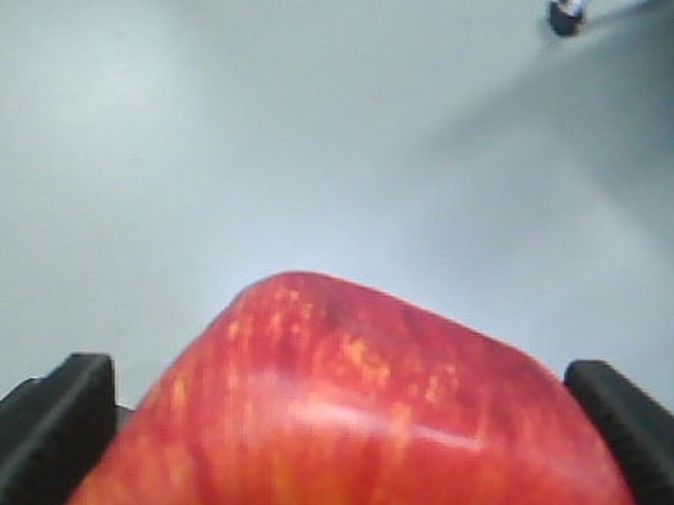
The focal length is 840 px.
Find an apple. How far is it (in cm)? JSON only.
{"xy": [350, 466], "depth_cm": 8.6}
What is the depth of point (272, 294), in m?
0.113
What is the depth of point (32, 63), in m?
1.382
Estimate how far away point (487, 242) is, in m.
1.216
